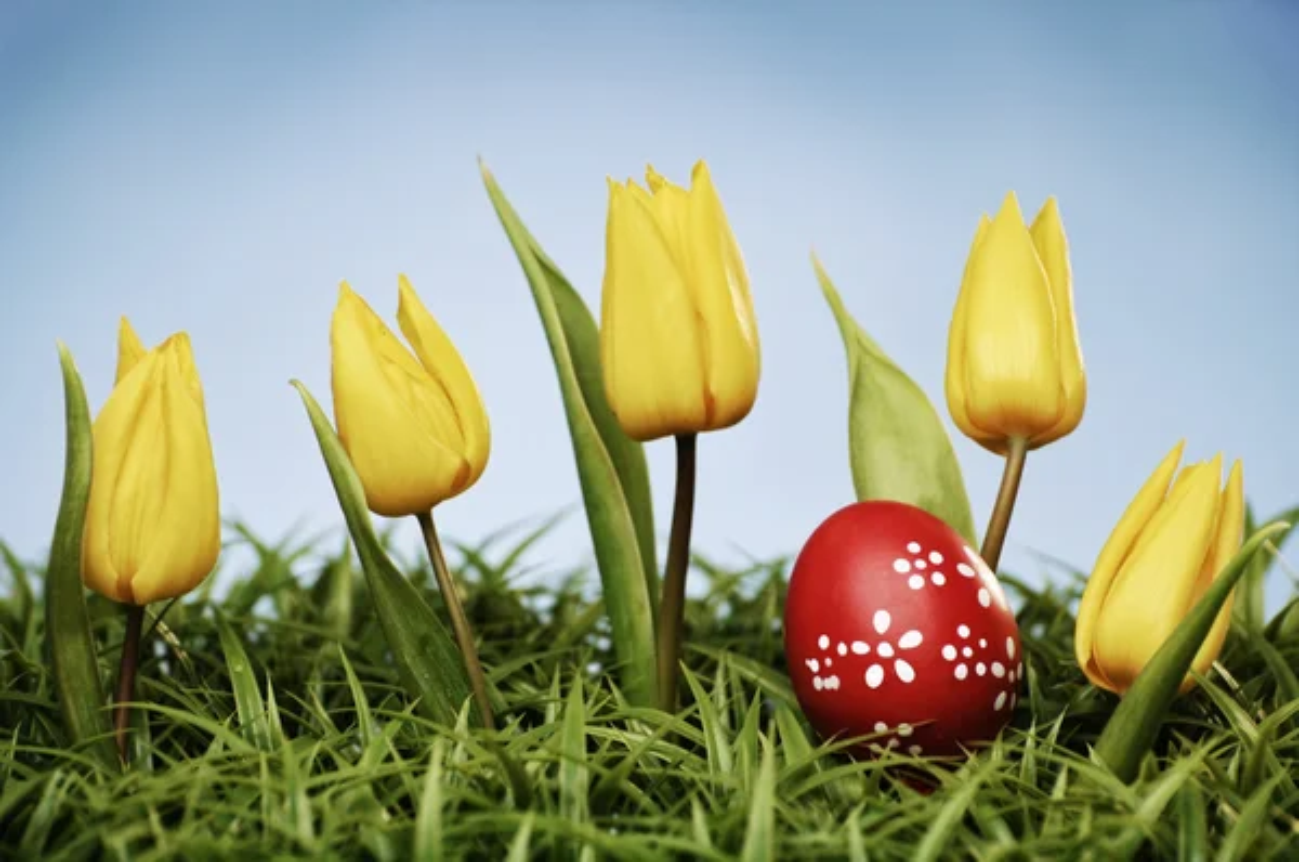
Please tell me the depth of the painted egg shell as seen from the camera. [mm]
Answer: about 405 millimetres
distance the blade of grass at (243,687) and the yellow tulip at (152,479)
[mm]
Answer: about 54 millimetres
What's the depth of the tulip flower at (674,347) in this frame, in mm?
Answer: about 404 millimetres
What's the camera depth reading for the green leaf at (598,460), in mm?
Answer: about 438 millimetres
Find the depth of the yellow tulip at (152,479). [mm]
Answer: about 400 millimetres
